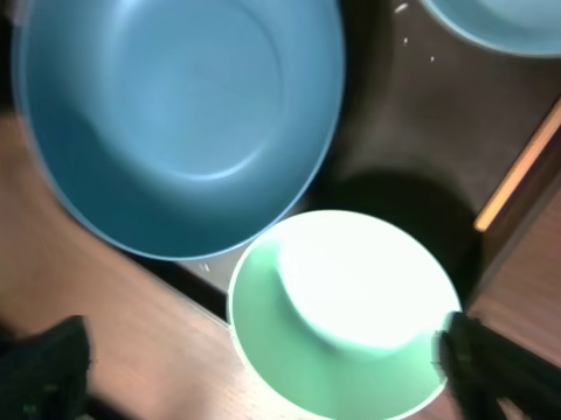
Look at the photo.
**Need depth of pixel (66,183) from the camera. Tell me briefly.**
234 millimetres or so.

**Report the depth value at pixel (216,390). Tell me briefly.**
Pixel (216,390) sits about 283 millimetres away.

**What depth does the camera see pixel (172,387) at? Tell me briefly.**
About 295 millimetres.

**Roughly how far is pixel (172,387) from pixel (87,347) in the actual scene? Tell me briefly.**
I'd say 233 millimetres.

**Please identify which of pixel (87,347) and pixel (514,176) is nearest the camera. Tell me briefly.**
I'd say pixel (87,347).

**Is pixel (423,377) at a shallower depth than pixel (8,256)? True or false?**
true

